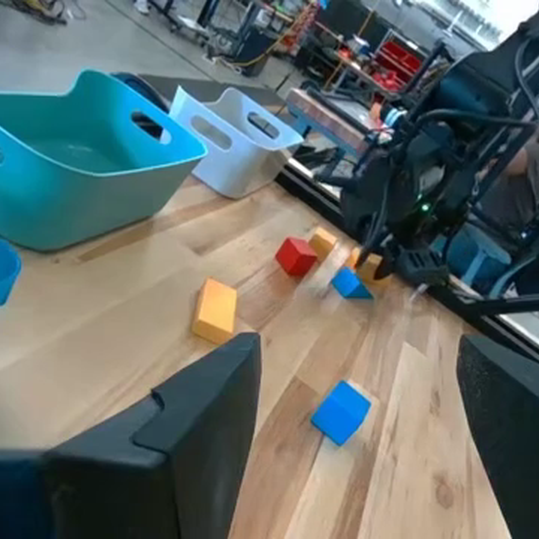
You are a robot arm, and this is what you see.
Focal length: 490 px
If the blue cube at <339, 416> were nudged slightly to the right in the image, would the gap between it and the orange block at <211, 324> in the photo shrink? no
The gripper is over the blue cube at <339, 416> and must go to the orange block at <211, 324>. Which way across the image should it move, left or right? left
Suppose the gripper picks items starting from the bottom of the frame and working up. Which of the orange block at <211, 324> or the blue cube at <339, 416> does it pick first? the blue cube
